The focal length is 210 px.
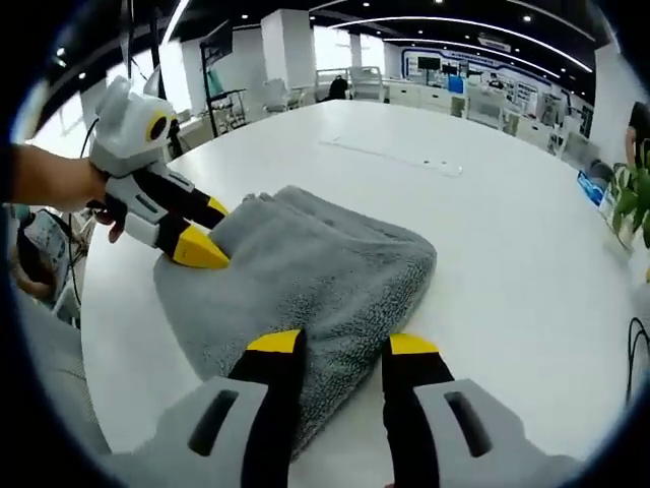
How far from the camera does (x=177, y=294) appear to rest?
0.128 m

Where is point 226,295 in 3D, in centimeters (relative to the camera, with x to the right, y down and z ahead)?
(-7.6, 4.0, 13.2)

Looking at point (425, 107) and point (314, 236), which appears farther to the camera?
point (425, 107)

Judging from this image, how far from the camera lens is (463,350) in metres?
0.116

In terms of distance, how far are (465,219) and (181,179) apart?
0.319 metres

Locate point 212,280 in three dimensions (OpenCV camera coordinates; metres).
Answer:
(-0.094, 0.032, 0.142)

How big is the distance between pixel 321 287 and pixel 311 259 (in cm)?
2.3

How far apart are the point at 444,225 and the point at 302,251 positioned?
0.507ft

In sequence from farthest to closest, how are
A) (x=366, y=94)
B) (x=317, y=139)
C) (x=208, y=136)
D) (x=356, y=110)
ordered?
(x=366, y=94) > (x=208, y=136) > (x=356, y=110) > (x=317, y=139)

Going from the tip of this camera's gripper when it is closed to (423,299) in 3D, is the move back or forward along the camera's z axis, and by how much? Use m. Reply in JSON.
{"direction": "forward", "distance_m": 0.024}

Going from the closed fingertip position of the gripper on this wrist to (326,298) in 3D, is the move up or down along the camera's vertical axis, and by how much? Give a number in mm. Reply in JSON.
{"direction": "up", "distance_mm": 20}

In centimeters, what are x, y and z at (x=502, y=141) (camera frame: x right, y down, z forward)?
(51.5, -29.6, 46.6)

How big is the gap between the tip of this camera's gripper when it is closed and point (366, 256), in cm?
4.5

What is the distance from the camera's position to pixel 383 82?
86.31 inches

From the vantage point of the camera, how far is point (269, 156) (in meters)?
0.393

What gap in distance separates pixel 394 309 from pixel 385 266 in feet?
0.094

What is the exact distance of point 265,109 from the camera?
266.9 cm

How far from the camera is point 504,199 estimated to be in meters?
0.242

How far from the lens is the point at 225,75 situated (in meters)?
3.040

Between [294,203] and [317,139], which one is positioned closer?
[294,203]

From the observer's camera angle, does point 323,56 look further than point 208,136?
Yes

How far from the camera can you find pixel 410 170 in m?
0.306

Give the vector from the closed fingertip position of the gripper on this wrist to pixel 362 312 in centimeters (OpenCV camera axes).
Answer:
(0.3, -1.6, -1.9)

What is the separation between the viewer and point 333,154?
0.368 metres

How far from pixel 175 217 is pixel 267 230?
0.083 metres

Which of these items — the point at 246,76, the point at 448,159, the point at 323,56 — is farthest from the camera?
the point at 323,56

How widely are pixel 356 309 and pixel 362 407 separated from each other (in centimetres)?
6.5
